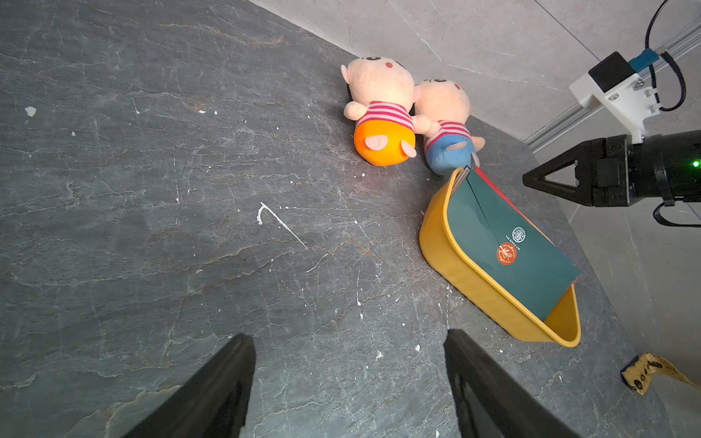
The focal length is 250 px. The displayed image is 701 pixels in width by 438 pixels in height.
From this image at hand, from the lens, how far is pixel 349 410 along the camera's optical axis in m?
0.219

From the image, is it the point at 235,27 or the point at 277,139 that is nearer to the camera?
the point at 277,139

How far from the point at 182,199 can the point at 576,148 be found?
0.416 metres

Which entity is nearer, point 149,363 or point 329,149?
point 149,363

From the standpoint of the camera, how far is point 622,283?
577 mm

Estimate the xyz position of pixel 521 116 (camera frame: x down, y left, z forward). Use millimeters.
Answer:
(-256, -506, 718)

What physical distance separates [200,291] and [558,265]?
0.453 meters

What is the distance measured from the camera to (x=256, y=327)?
21.6cm

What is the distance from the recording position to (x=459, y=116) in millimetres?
420

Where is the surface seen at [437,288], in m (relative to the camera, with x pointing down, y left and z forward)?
(0.099, -0.118, 0.328)

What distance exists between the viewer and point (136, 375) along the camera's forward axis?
6.74 inches

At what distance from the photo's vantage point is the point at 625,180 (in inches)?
9.25

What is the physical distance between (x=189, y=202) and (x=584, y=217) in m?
0.885

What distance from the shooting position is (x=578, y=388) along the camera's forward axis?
1.199ft

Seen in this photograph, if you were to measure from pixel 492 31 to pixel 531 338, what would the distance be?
0.563m

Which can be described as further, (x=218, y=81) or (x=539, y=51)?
(x=539, y=51)

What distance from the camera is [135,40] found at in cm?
29.1
